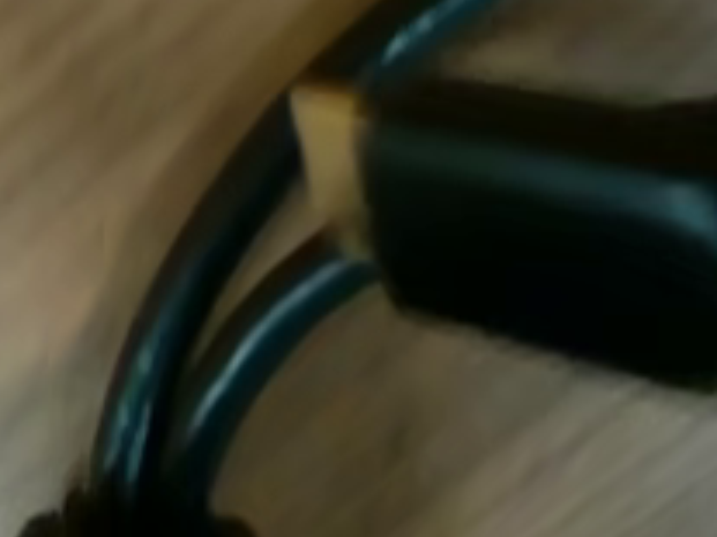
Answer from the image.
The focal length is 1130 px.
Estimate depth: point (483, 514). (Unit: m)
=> approximately 0.100m
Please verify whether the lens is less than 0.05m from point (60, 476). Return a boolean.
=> false
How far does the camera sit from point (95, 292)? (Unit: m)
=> approximately 0.092m
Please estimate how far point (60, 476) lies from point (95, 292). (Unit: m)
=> approximately 0.016m
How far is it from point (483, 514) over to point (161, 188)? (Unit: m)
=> approximately 0.039m
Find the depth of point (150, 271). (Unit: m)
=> approximately 0.092m
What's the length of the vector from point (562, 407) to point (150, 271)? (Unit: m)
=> approximately 0.036m
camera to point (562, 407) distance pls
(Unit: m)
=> approximately 0.099m
